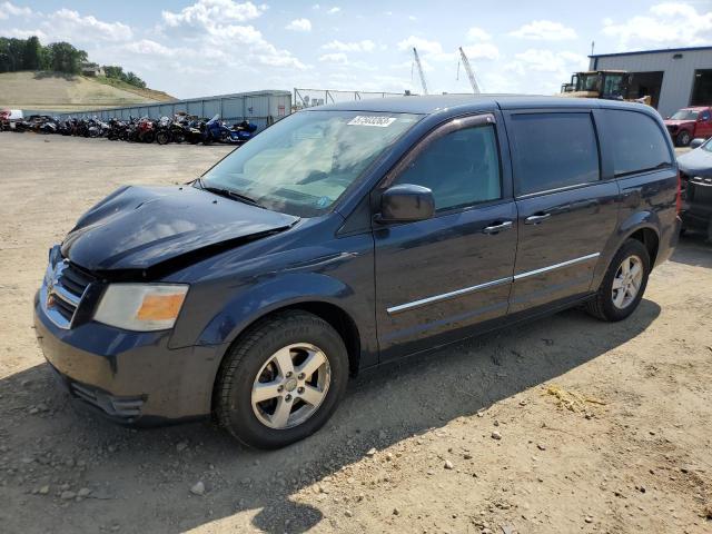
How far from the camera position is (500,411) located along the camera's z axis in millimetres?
3422

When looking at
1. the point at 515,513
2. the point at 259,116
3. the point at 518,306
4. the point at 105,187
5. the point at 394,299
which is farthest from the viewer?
the point at 259,116

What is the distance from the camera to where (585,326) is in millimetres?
4746

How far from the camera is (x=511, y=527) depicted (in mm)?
2502

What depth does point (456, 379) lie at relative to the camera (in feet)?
12.3

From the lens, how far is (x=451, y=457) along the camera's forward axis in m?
2.96

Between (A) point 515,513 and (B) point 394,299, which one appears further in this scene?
(B) point 394,299

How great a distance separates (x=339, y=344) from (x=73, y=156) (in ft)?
69.3

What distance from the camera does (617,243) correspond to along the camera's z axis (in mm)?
4445

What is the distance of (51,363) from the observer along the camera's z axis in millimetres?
2807

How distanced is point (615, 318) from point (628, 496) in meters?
2.35

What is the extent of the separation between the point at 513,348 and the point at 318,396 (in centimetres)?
188

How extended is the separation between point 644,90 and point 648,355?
44.4 metres

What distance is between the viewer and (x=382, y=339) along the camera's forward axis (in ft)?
10.5

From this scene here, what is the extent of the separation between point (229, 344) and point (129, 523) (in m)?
0.87

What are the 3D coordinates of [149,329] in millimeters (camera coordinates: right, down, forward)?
(-912, 278, 2482)

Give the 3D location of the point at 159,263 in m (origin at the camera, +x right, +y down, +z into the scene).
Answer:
(-0.89, -0.02, 2.54)

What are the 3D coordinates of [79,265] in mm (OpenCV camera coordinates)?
(-1341, -8, 2727)

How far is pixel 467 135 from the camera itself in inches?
137

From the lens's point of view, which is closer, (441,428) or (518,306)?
(441,428)

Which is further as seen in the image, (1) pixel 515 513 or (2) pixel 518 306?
(2) pixel 518 306

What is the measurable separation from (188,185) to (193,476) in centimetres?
199

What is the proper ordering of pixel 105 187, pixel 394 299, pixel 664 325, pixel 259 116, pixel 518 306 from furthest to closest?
1. pixel 259 116
2. pixel 105 187
3. pixel 664 325
4. pixel 518 306
5. pixel 394 299
